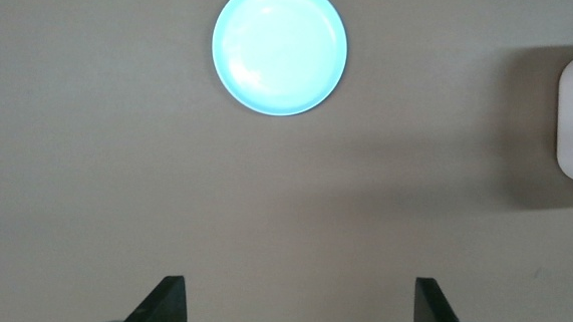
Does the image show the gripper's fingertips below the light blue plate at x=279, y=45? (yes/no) Yes.
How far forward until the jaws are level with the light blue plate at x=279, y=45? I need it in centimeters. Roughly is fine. 40
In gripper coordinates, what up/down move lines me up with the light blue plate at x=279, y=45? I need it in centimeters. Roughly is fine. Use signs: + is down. -18
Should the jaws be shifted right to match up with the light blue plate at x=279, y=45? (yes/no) No.
